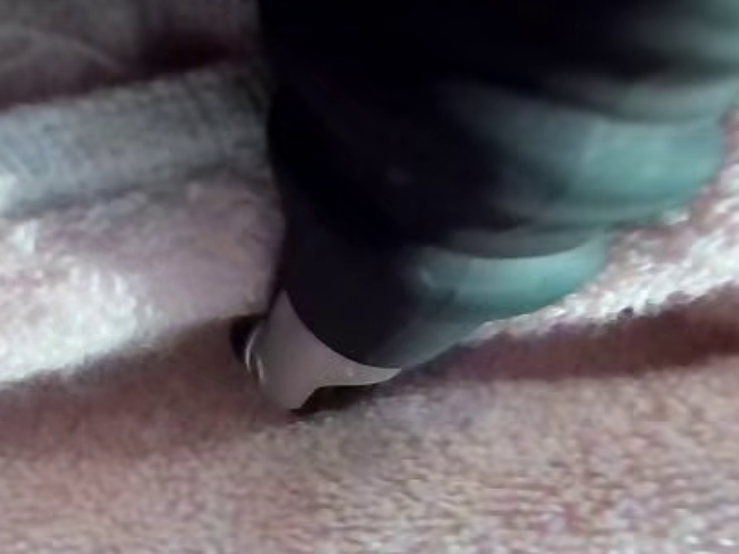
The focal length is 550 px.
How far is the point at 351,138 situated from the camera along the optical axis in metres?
0.07

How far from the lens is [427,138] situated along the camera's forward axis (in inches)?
2.72

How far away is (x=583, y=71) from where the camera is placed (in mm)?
59

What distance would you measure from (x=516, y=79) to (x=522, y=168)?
0.033ft

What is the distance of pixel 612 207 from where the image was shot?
2.87 inches

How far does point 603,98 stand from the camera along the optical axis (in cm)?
6.3

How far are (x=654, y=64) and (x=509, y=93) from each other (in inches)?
0.84

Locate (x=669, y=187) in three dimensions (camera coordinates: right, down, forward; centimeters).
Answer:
(3.7, -1.1, 7.4)

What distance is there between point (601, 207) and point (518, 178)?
1.2 centimetres

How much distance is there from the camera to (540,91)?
6.3cm

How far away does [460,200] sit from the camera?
0.07m

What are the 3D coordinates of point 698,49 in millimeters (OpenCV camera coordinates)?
(23, -16, 42)

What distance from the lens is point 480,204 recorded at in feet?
0.23

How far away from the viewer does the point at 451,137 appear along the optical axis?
68mm

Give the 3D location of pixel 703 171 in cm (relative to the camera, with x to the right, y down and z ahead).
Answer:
(4.2, -1.3, 7.6)
